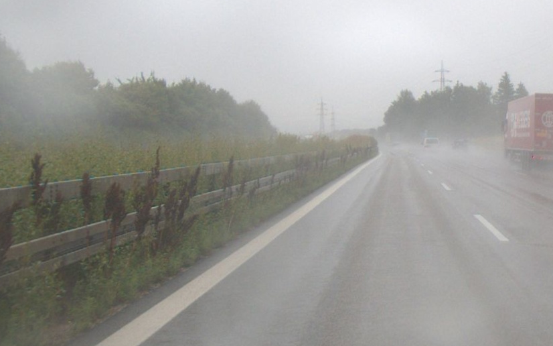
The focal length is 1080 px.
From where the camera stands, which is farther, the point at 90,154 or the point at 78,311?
the point at 90,154

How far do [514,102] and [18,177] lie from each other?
46770 mm

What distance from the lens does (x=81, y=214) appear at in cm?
1172

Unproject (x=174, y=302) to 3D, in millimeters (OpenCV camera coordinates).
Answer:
(-965, 1173, 10669)

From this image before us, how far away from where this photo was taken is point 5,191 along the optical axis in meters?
10.9

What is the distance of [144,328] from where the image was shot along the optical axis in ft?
30.0

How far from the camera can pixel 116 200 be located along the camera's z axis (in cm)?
1241

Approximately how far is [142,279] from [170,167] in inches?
230

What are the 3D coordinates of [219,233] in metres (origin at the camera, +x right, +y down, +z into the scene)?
(-0.83, 0.85, 16.52)

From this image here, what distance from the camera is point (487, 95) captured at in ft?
182

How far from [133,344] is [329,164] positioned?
117 feet

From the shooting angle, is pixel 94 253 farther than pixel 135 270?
No

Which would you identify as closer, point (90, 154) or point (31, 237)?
point (31, 237)

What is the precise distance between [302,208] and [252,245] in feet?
28.6

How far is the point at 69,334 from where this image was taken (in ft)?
29.3

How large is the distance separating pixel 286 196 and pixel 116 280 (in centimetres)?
1530

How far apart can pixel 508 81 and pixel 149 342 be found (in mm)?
48843

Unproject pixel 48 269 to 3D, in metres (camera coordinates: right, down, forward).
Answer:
(-1.75, 0.71, 8.79)

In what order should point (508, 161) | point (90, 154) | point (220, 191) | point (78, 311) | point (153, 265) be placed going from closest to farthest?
point (78, 311) → point (153, 265) → point (90, 154) → point (220, 191) → point (508, 161)

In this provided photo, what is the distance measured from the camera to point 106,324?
9551mm

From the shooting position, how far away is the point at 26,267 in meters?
8.66

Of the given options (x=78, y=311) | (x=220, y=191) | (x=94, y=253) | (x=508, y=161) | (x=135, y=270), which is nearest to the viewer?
(x=78, y=311)

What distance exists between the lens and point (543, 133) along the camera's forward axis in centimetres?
5502
